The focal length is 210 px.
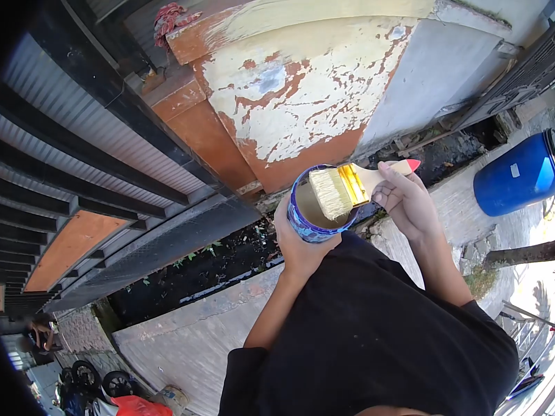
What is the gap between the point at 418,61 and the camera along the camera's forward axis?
0.542m

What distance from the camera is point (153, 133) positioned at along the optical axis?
0.296 m

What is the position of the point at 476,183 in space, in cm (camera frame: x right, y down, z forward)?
(170.8, -22.1, 123.8)

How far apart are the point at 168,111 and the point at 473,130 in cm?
300.4

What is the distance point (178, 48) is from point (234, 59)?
0.441 feet

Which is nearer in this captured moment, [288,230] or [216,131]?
[288,230]

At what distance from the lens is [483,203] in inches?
45.54

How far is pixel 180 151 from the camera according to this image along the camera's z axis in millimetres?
384

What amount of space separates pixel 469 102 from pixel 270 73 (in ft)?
6.078

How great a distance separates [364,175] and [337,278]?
0.188 m

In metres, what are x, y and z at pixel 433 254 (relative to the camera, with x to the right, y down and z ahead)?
(0.246, 0.075, 0.269)

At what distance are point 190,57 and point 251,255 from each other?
157.4 cm

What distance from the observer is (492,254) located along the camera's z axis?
0.912 meters

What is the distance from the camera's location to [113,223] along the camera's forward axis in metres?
0.510

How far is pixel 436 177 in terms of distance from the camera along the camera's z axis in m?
1.661

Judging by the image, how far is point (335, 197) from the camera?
0.973ft

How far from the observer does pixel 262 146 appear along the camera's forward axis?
81.4 centimetres

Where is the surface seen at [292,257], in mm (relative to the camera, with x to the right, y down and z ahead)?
(27, 89, 379)

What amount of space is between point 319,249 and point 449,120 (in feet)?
7.112
